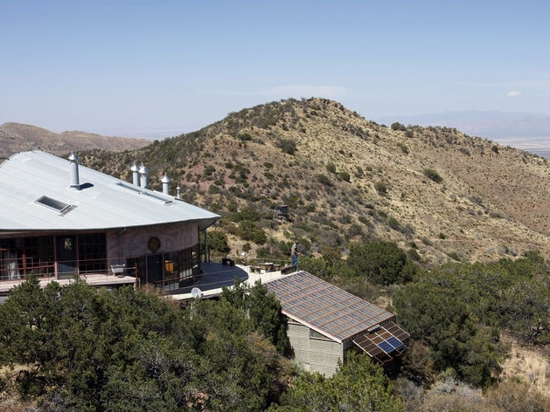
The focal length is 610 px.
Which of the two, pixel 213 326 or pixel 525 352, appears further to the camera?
pixel 525 352

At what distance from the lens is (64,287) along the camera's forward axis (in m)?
16.2

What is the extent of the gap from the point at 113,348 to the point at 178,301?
7.08 meters

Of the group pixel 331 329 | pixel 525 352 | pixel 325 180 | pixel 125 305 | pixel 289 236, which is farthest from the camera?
pixel 325 180

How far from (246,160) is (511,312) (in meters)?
36.2

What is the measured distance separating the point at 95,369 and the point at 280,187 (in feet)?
137

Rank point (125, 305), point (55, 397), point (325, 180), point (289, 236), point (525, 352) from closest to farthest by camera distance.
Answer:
point (55, 397), point (125, 305), point (525, 352), point (289, 236), point (325, 180)

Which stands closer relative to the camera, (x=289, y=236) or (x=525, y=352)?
(x=525, y=352)

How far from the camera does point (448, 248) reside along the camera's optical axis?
53012 millimetres

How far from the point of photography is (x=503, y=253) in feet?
178

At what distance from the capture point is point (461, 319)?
22.6m

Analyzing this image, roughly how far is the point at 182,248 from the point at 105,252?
288cm

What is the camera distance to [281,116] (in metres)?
75.2

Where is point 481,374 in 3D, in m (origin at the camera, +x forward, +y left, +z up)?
(21.23, -7.21, -5.88)

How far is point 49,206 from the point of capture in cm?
2233

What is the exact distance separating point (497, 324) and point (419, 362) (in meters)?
6.22

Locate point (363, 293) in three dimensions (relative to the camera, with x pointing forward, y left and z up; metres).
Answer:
(26.95, -3.89, -3.87)

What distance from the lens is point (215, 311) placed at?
60.7ft

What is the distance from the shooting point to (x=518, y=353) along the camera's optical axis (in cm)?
2423

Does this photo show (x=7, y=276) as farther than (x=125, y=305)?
Yes

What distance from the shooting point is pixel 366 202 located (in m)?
58.5

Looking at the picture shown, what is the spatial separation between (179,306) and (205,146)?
42.0 meters

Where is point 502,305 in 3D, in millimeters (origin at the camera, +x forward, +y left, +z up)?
(26413, -9897, -4359)
